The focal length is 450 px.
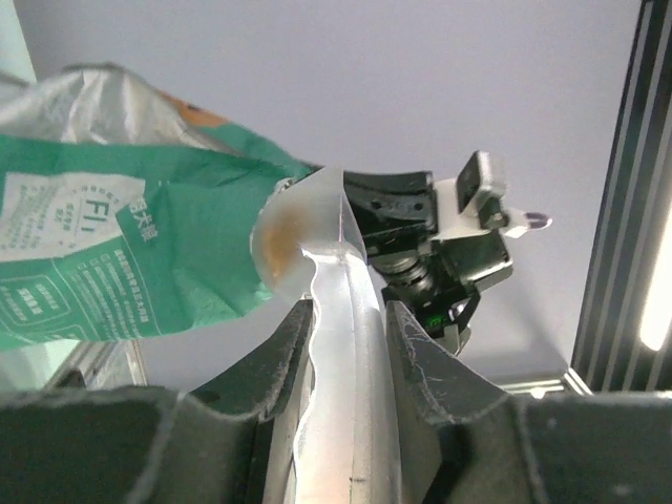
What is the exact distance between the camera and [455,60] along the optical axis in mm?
736

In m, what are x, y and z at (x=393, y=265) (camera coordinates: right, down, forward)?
(0.051, 0.012, 0.399)

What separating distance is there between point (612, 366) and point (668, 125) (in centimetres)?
154.1

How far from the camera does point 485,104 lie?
0.767 m

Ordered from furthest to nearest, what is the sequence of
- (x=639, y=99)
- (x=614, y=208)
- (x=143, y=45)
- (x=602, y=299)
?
(x=602, y=299) > (x=614, y=208) > (x=639, y=99) > (x=143, y=45)

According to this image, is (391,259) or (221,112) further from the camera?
(221,112)

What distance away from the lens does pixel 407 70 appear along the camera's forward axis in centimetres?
73.8

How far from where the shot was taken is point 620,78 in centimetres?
76.3

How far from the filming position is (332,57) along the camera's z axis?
28.52 inches

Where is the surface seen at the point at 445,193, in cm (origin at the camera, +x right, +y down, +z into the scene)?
(9.4, -5.0, 38.3)

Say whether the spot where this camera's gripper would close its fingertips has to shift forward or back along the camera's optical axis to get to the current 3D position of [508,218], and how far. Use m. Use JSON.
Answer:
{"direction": "forward", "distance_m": 0.200}

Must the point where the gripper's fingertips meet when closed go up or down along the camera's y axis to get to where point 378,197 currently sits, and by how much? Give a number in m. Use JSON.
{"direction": "up", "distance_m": 0.062}

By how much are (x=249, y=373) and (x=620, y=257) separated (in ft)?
9.718

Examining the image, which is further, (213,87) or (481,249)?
(213,87)

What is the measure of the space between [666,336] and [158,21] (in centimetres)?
263.9

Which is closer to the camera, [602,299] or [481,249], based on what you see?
[481,249]

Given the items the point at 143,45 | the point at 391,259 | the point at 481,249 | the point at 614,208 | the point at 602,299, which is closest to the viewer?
the point at 391,259

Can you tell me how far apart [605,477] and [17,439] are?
1.61 inches

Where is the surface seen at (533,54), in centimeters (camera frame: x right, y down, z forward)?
(33.3, -33.3, 73.8)

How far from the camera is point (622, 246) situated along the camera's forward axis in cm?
249.8

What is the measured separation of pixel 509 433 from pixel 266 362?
2.38 inches

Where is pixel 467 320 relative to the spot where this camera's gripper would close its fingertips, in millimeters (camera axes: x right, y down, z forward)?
(132, 54, 316)

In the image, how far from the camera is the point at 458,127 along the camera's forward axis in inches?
30.74

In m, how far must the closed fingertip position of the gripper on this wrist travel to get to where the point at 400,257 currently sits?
0.239

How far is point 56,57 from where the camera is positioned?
27.64 inches

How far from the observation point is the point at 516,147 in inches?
31.57

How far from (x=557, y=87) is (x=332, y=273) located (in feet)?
2.562
